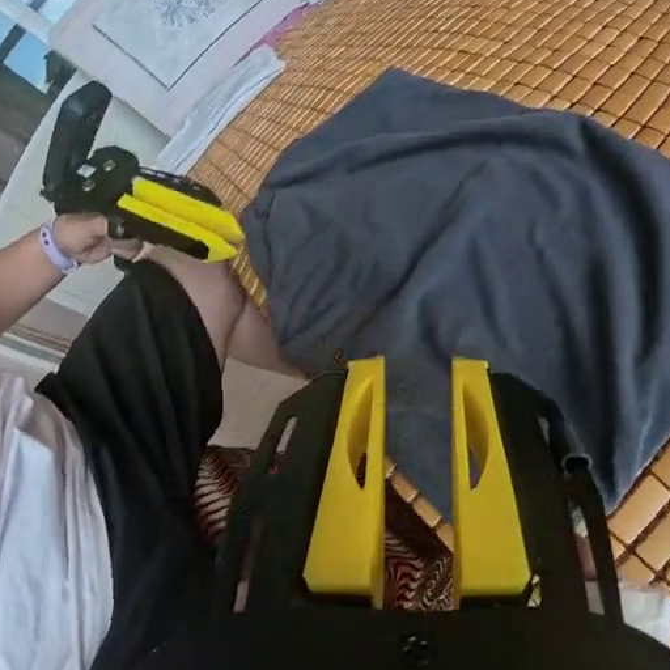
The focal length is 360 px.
Q: Given 12 centimeters, is the point at (x=153, y=546) nearer the camera than that? True or false?
A: False
Q: Give the 3D distance separating the point at (x=270, y=285) and the point at (x=657, y=186). Answer in centimetres. Just the number.
A: 35.0
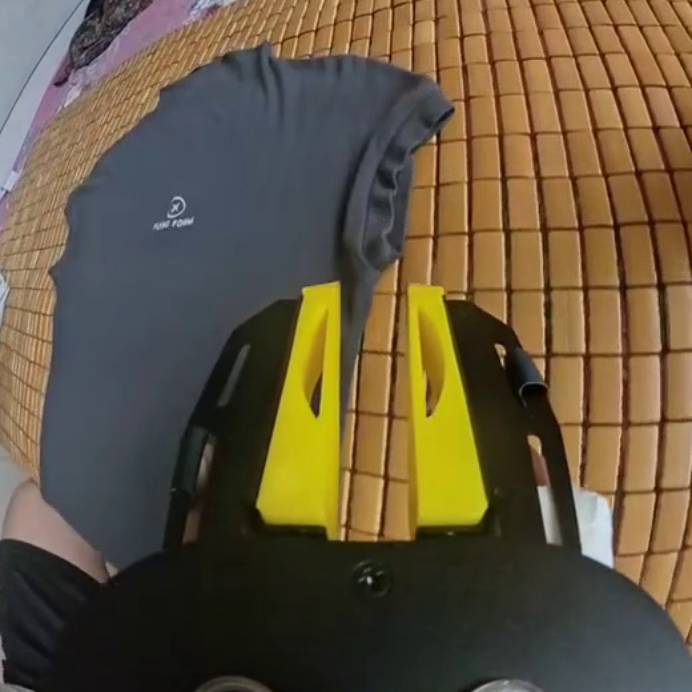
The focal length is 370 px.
Q: Given 7 centimeters, is the point at (x=620, y=475) nearer the camera than that? True or false?
A: False
Q: Give the 3D distance separating the point at (x=639, y=121) and the point at (x=76, y=96). Answer in centimetres. Just the number.
A: 115.7
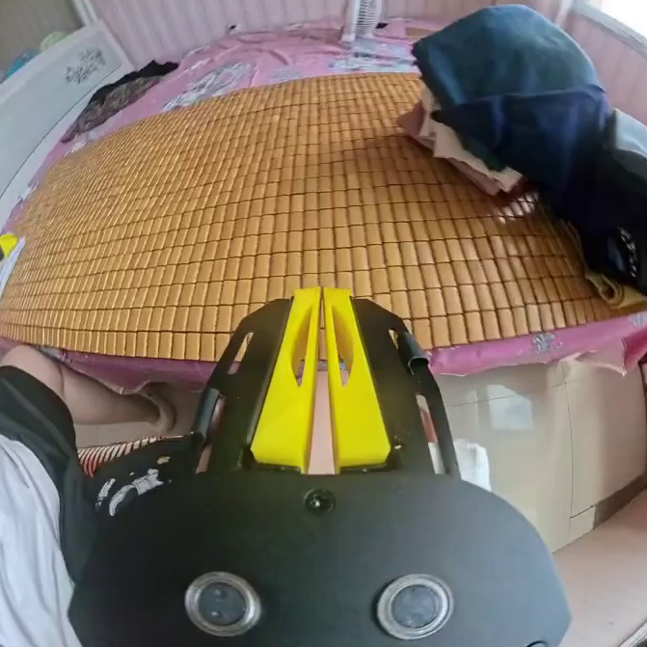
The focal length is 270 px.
Q: Given 100 centimeters, is the point at (x=193, y=220) nearer the camera than that? True or false?
A: True
Q: Give the 3D distance separating the point at (x=193, y=220) and the point at (x=280, y=426). Answer in centimetres. Just the number.
A: 45.7
